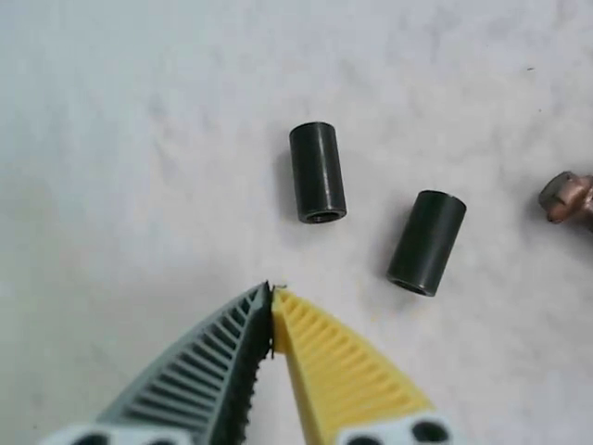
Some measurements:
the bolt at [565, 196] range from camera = 152 mm.
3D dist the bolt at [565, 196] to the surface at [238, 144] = 127 mm.
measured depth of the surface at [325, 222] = 166 mm.
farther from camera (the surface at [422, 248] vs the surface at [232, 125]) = The surface at [232, 125].
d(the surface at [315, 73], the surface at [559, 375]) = 149 mm.
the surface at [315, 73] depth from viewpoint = 183 mm.
